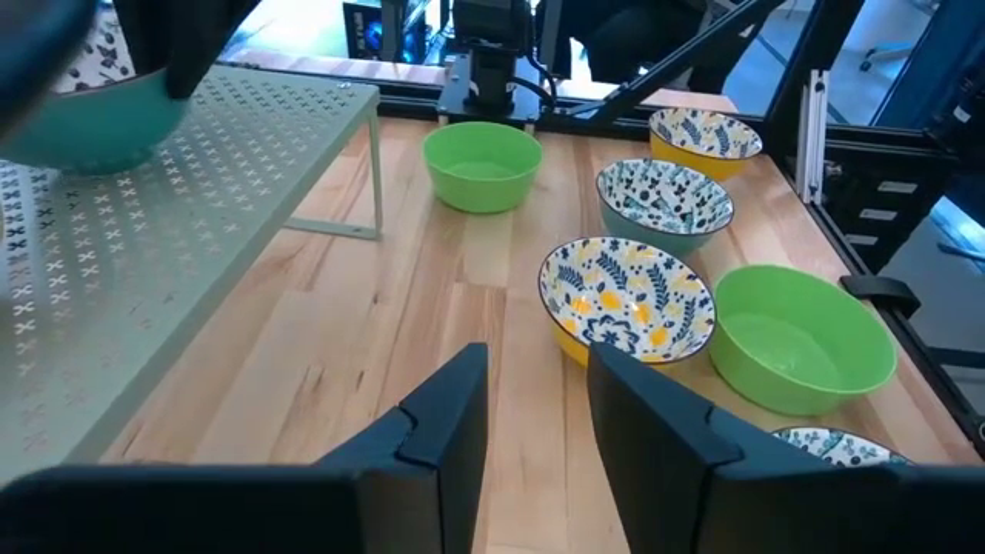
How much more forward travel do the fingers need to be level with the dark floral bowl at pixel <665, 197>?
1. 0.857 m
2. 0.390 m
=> 2
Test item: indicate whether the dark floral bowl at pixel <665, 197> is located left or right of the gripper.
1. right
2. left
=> 1
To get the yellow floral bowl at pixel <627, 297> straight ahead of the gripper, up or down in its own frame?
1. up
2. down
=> 2
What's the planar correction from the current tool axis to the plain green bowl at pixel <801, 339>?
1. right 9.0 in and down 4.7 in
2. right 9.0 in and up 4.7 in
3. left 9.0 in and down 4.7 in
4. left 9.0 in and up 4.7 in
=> 1
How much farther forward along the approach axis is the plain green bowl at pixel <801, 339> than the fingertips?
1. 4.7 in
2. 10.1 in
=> 2
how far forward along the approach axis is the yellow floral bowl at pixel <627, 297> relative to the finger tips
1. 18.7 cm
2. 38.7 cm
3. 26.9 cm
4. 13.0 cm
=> 3
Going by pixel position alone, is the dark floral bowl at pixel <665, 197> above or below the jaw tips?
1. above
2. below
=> 1
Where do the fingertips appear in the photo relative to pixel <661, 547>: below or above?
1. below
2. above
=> 2
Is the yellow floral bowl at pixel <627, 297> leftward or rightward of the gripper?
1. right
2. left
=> 1
